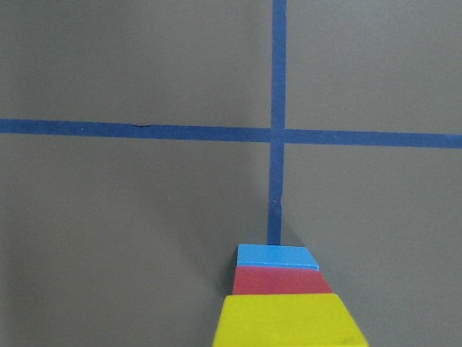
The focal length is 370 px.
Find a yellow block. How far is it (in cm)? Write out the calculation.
Pixel: (282, 331)
Opposite edges: (217, 330), (360, 330)
Span in the image = 360 - 217 = 143 px
Real span ≈ 5.1 cm
Depth = focal length * real span / span in the image = 370 * 5.1 / 143 = 13.2 cm
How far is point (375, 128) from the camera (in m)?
0.27
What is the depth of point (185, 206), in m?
0.27
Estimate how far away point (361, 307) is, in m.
0.28
